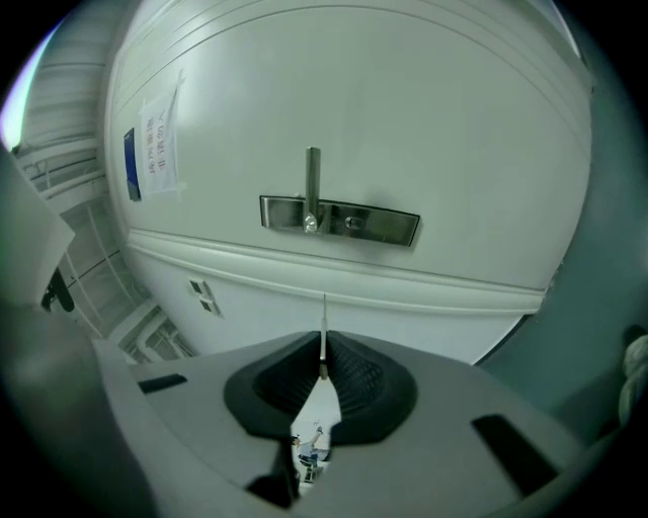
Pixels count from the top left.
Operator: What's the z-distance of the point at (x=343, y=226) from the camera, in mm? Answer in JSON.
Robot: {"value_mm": 305}
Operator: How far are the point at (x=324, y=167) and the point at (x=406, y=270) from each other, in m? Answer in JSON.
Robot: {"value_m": 0.296}
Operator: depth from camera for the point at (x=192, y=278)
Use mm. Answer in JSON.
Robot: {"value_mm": 496}
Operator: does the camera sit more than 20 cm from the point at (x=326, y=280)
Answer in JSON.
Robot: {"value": true}
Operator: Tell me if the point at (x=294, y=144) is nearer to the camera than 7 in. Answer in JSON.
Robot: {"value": false}
